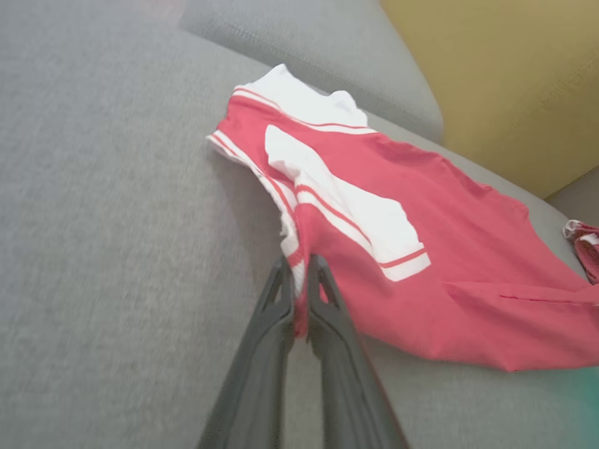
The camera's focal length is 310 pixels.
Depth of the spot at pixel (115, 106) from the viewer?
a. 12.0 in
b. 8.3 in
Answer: b
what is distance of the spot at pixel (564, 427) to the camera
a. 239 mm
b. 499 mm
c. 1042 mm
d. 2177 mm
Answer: a
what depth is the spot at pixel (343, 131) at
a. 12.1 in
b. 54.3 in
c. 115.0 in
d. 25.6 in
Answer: a
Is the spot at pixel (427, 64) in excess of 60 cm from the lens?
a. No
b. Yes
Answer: b
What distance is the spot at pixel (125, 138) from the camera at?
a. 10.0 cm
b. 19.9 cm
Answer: b
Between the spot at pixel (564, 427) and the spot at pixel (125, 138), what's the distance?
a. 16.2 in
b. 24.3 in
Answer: a
